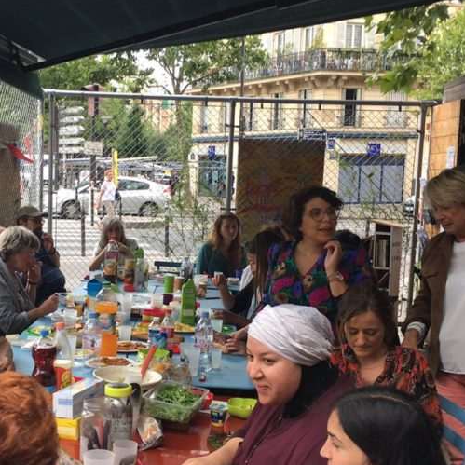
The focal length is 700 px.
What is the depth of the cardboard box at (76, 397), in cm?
282.4
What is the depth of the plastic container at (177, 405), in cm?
301.0
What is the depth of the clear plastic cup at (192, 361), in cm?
418.0
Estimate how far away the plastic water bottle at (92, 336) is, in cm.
432.0
